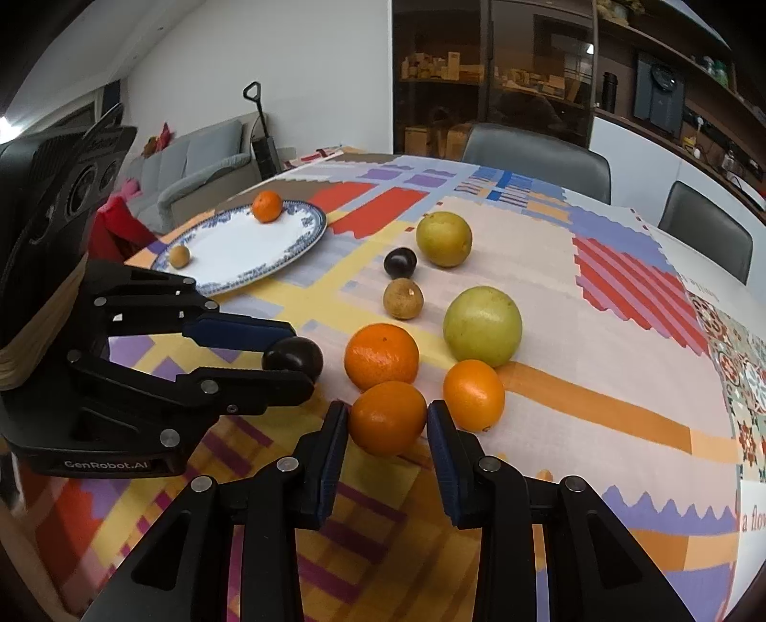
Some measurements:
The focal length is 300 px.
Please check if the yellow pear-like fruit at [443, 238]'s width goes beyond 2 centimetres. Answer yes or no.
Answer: Yes.
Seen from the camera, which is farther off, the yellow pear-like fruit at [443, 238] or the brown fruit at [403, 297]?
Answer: The yellow pear-like fruit.
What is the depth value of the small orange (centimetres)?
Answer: 11.0 centimetres.
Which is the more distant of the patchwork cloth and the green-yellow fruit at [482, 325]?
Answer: The patchwork cloth.
